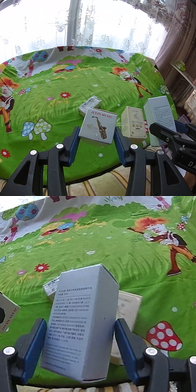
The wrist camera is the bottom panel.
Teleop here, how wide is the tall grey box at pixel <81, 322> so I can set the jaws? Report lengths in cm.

approx. 4.9 centimetres

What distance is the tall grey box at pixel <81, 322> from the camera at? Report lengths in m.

approx. 0.099 metres

